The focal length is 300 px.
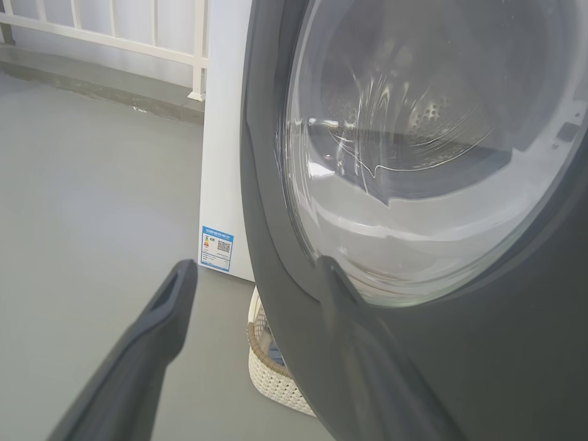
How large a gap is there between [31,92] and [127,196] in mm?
775

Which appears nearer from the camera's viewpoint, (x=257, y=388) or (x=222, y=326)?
(x=257, y=388)

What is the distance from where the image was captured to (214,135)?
0.453 metres

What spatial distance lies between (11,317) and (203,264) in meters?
0.341

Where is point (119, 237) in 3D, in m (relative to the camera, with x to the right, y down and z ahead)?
(-0.394, 0.040, 0.648)

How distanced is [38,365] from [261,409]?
0.352 m

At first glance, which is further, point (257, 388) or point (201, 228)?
point (201, 228)

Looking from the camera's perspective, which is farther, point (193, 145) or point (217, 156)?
point (193, 145)

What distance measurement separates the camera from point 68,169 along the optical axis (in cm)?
78.4

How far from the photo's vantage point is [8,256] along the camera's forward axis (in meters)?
0.535

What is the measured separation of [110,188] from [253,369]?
61.6 cm

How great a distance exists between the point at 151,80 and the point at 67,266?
2.810 ft

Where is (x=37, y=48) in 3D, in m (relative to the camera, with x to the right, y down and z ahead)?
(-0.972, -0.659, 1.000)

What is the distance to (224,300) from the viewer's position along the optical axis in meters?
0.599

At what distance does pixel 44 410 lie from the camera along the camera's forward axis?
0.382 metres

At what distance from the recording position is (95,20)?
89.1 centimetres

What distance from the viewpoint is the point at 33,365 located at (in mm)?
416

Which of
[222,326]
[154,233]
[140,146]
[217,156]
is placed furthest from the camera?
[140,146]

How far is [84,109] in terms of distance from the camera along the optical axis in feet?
3.475

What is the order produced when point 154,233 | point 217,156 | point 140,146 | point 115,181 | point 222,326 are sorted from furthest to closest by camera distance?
point 140,146, point 115,181, point 154,233, point 222,326, point 217,156

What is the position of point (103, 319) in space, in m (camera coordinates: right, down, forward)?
(-0.336, 0.176, 0.501)

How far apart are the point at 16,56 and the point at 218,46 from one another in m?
1.156

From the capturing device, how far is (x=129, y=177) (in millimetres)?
824
